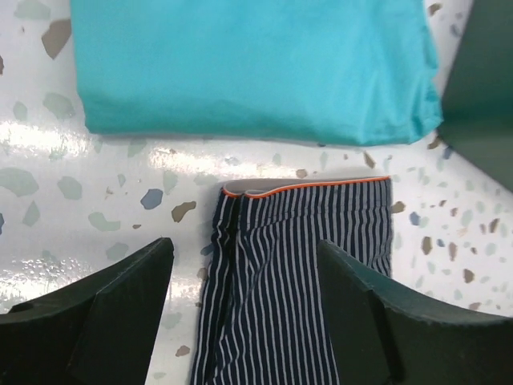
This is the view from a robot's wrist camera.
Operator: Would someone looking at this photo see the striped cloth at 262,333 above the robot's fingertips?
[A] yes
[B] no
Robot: [B]
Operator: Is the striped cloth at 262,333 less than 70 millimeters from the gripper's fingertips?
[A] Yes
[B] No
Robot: [B]
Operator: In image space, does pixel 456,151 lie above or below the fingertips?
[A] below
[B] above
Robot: [B]
